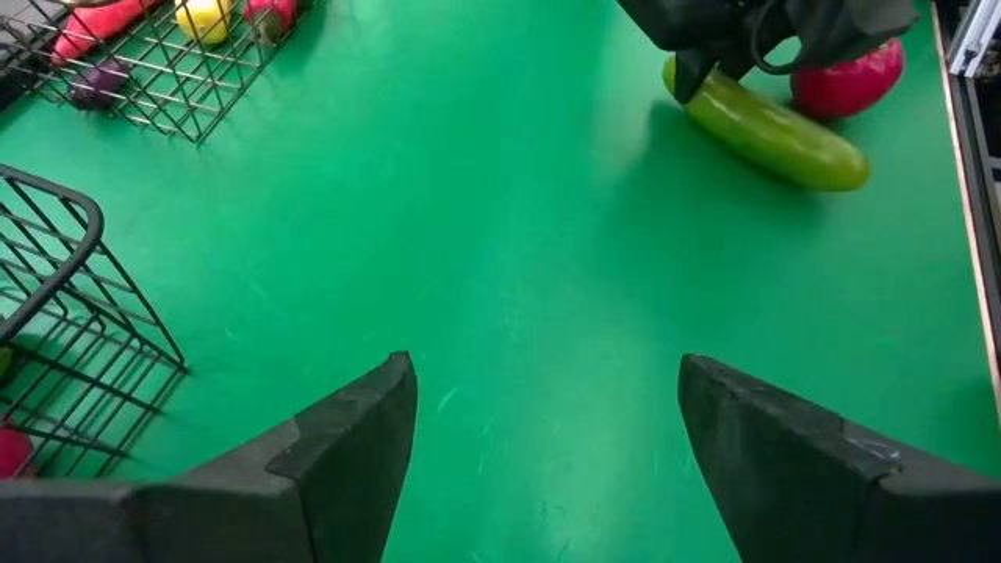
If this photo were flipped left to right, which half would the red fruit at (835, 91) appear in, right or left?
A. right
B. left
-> B
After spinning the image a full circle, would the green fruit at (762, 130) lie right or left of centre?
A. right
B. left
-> A
